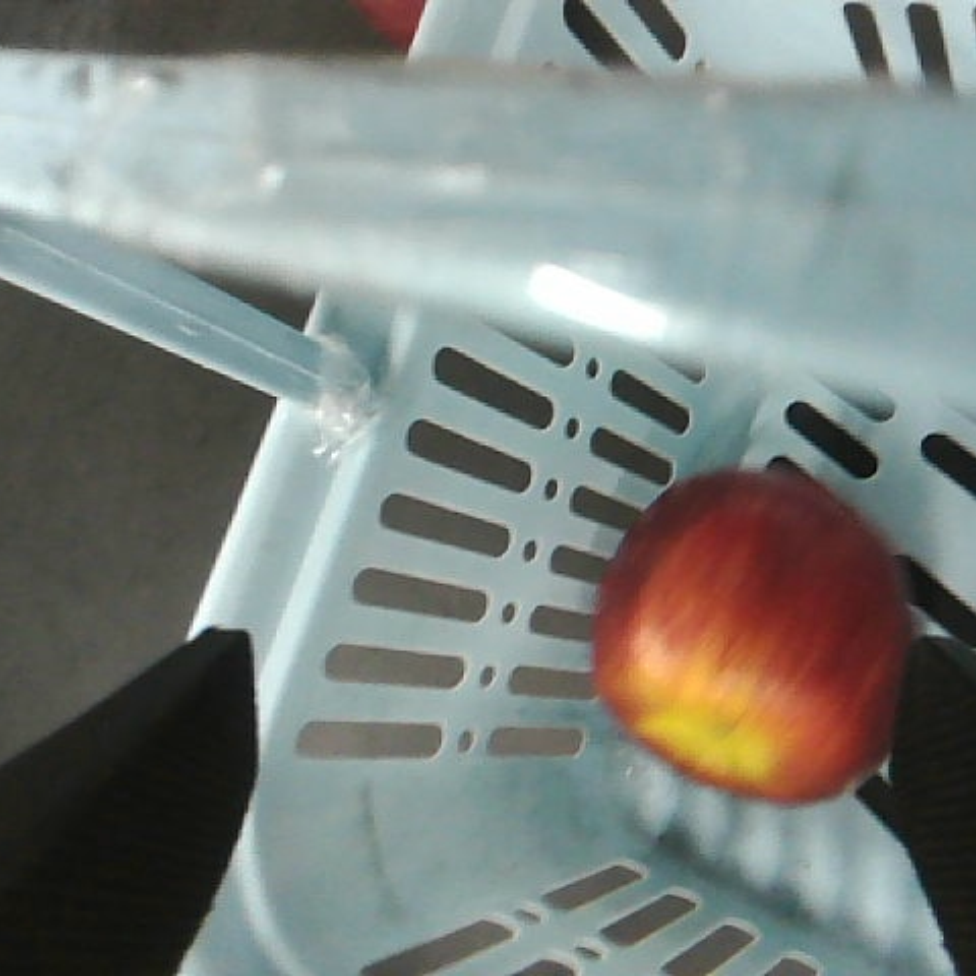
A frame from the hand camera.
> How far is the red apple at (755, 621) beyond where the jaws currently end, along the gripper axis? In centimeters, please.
Estimated 9.5 cm.
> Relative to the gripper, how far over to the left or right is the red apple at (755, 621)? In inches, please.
1.4 in to the right, more or less.
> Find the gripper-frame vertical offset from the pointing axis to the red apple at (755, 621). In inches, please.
Shift 1.5 in down.
